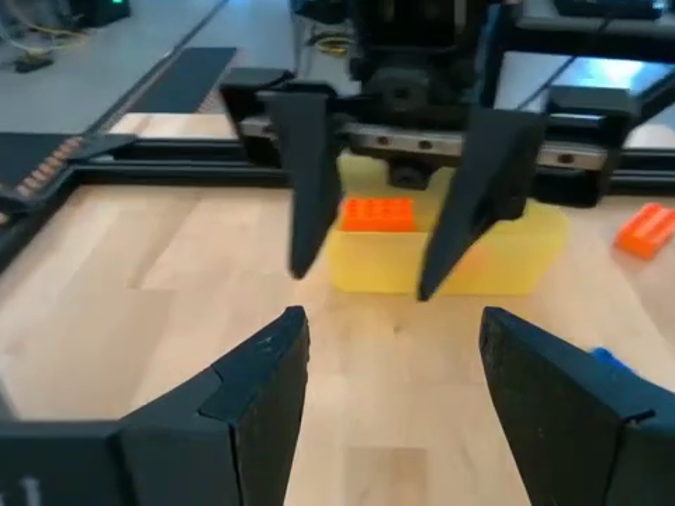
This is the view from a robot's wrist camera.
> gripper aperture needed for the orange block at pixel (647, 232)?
Maybe 1.4 in.
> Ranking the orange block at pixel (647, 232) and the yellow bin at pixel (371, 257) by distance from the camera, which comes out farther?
The orange block is further.
